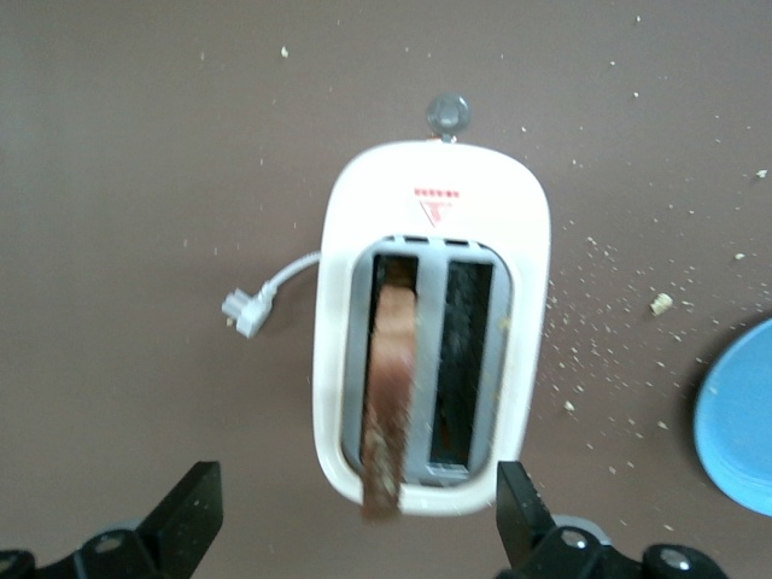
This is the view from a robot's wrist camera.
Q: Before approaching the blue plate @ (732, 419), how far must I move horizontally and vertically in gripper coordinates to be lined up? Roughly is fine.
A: Move 32 centimetres to the right and 7 centimetres down.
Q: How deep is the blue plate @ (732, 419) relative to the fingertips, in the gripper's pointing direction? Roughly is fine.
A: About 25 centimetres along the axis.
